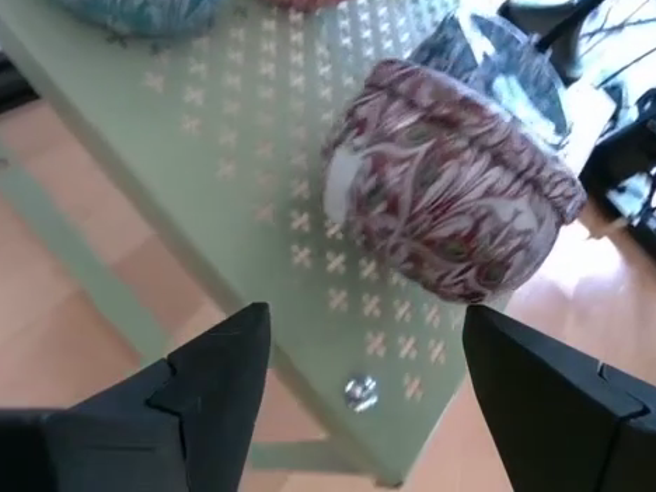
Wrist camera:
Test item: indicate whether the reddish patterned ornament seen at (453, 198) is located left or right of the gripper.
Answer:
Right, I think.
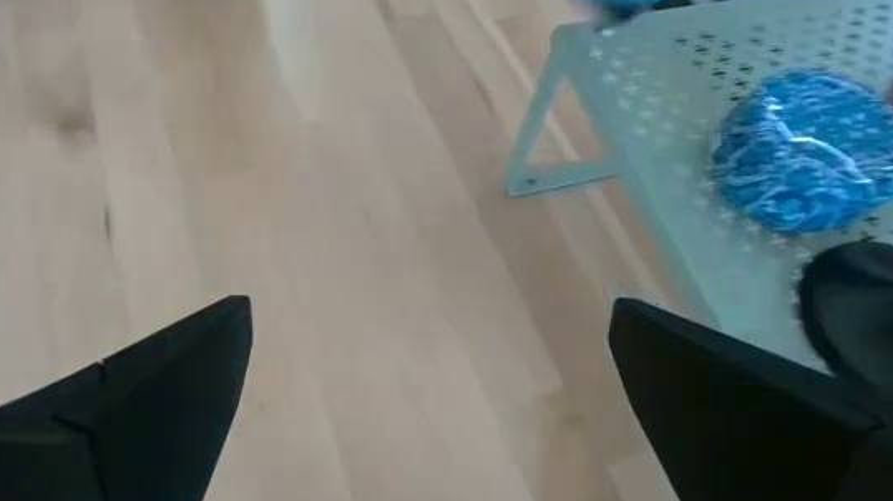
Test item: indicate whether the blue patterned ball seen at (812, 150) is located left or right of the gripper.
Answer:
Right, I think.
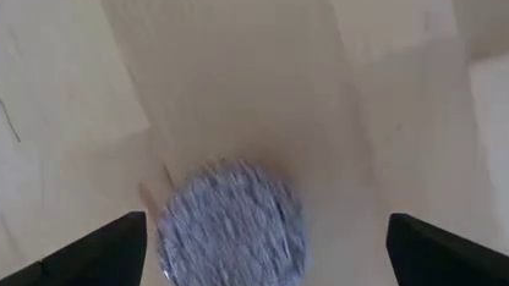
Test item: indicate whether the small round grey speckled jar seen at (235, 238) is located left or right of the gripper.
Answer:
Left, I think.
